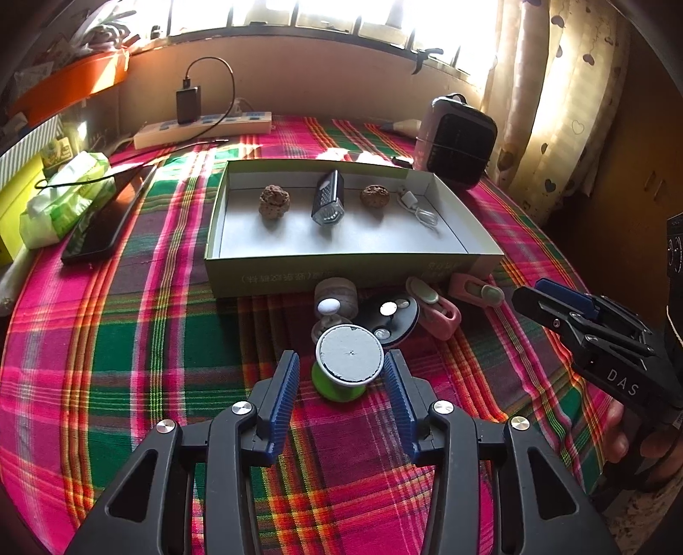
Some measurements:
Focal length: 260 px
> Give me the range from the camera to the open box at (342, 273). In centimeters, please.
17.4 centimeters
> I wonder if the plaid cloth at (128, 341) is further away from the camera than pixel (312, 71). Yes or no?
no
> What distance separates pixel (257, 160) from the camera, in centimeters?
23.1 centimeters
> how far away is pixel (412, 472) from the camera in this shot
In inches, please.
4.6 inches
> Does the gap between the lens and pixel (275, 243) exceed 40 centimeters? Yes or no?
no
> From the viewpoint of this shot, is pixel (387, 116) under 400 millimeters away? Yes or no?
no
